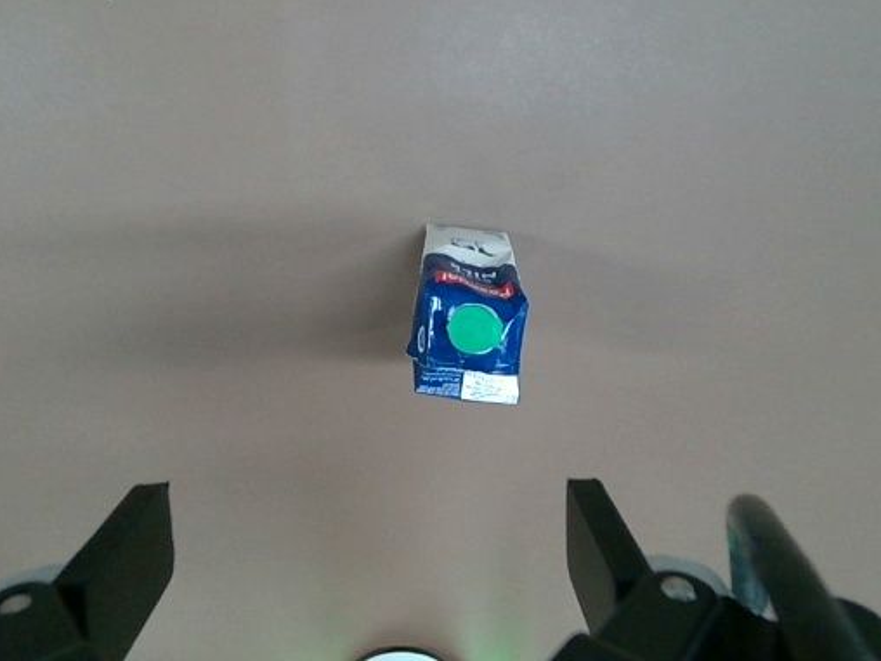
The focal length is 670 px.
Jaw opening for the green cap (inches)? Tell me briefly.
Best guess: 1.4 inches.

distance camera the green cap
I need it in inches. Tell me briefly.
17.0 inches from the camera.

